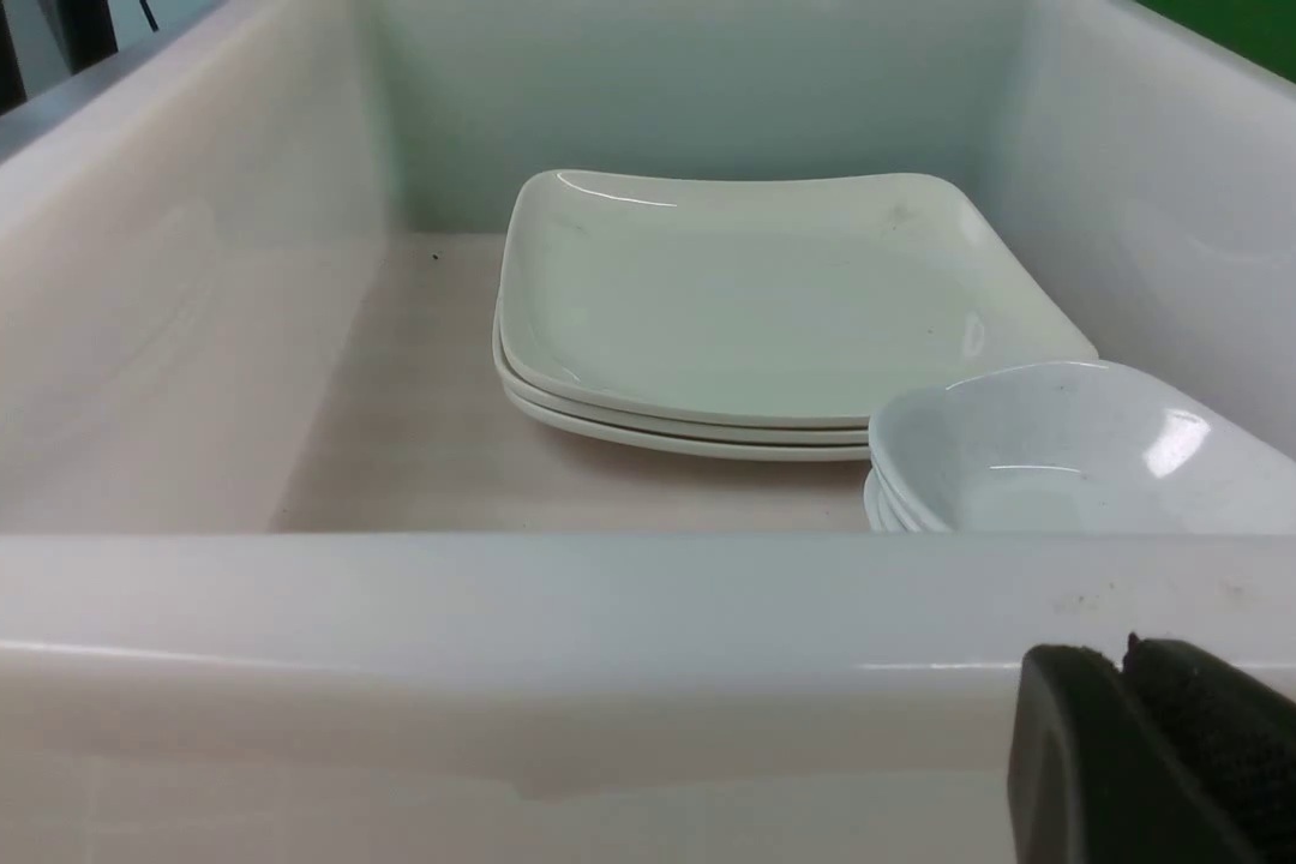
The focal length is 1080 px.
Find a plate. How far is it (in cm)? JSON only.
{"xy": [730, 304], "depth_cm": 50.2}
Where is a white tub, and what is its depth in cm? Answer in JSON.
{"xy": [528, 694], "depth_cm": 13.1}
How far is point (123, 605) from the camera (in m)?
0.132
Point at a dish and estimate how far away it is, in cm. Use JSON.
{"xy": [1066, 448], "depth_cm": 38.0}
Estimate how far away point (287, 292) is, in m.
0.415
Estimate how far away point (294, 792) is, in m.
0.142
